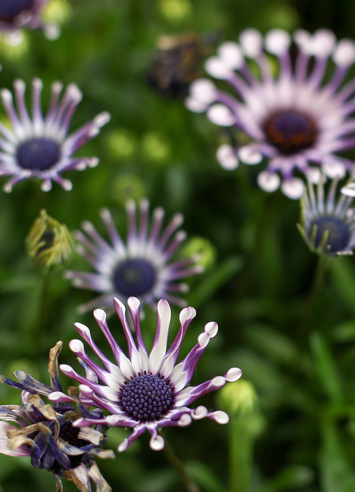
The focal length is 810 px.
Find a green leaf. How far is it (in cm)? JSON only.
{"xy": [326, 368], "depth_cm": 27.3}
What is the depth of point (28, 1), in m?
0.335
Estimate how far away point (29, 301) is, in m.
0.309
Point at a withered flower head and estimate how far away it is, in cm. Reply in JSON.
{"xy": [176, 64], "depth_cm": 32.7}
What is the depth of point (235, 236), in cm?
34.7
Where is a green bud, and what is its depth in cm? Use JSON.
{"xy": [49, 242], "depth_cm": 24.8}
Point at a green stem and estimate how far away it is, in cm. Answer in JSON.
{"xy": [314, 293], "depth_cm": 26.5}
